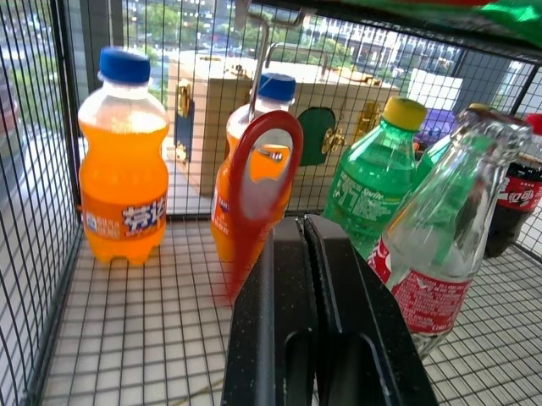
<question>Tell me the distance from the viewpoint to the point at column 102, row 90.</question>
<answer>8.7 inches</answer>
<question>From where this photo was taken, how far away is the point at column 447, row 330?</question>
<answer>7.0 inches</answer>
<question>What is the distance between the camera and the point at column 379, row 299?</question>
<answer>2.5 inches</answer>
<question>am i right that the point at column 58, row 53 is further from camera than the point at column 294, row 304
Reply YES or NO.</question>
<answer>YES</answer>
<question>Judge whether the point at column 92, row 278 lies more than 17 inches away from the camera. Reply YES or NO.</question>
<answer>NO</answer>
